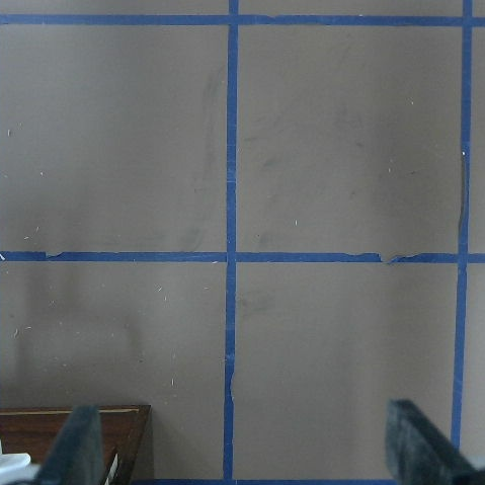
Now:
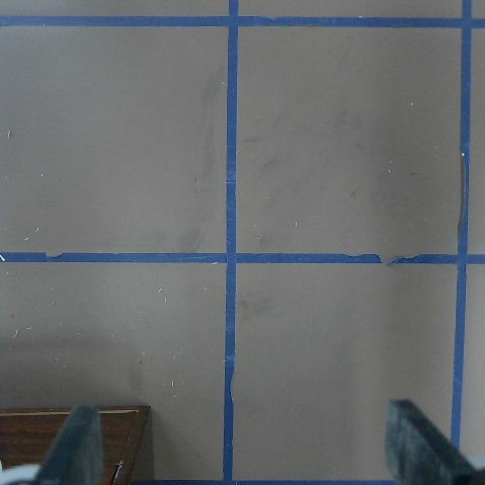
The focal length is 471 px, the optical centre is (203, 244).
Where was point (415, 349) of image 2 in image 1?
[416, 349]
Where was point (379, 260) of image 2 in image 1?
[379, 259]
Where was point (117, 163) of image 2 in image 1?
[117, 162]
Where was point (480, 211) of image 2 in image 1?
[481, 210]
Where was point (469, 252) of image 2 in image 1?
[469, 251]
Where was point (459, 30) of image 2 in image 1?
[459, 29]
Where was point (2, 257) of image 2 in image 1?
[2, 256]
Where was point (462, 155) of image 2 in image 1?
[462, 154]
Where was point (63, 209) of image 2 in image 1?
[63, 208]
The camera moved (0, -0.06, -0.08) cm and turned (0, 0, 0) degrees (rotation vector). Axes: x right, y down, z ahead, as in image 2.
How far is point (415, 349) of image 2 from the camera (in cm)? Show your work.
Same point in image 1: (416, 349)
Lens distortion: small
Without the rotation = (416, 349) rotated by (0, 0, 0) degrees = (416, 349)
Disparity in x = 416 - 415 = 1 px, too small to triangulate
Estimated depth ~ 48.8 cm
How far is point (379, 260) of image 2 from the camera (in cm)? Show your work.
Same point in image 1: (379, 259)
Lens distortion: small
Without the rotation = (379, 259) rotated by (0, 0, 0) degrees = (379, 259)
Disparity in y = 259 - 260 = -1 px, too small to triangulate
Estimated depth ~ 48.3 cm
